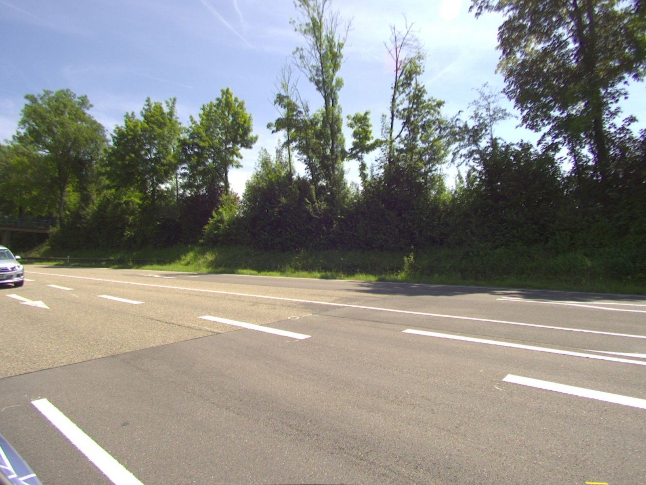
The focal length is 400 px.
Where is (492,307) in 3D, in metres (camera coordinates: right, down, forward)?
(3.82, 1.43, 9.20)

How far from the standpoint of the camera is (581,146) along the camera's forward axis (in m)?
18.3

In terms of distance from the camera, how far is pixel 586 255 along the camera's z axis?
636 inches

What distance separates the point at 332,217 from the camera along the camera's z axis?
949 inches

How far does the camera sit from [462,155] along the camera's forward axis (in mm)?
20600

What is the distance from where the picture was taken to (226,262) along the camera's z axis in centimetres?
2890

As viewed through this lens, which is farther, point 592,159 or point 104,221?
point 104,221

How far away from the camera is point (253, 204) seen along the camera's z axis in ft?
96.7

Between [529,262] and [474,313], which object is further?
[529,262]

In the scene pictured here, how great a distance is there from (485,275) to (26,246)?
69463mm

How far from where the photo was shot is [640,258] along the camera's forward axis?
14.9 m

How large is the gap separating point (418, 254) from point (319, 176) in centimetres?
958

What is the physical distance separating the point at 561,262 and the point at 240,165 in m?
31.3

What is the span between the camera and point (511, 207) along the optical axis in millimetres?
18672

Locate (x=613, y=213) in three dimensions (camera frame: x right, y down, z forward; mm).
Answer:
(11487, -1115, 16192)

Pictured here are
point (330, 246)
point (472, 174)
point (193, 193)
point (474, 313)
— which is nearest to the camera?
point (474, 313)

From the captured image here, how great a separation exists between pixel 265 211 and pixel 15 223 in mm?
60409

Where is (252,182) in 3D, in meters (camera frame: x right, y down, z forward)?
(-5.79, -4.78, 32.65)

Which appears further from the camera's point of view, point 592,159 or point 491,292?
point 592,159

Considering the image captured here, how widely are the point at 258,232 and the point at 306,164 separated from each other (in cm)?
603

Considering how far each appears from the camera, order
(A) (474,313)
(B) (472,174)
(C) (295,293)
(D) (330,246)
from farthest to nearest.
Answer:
1. (D) (330,246)
2. (B) (472,174)
3. (C) (295,293)
4. (A) (474,313)

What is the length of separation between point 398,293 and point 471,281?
6.73m

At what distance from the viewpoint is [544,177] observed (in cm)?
1862
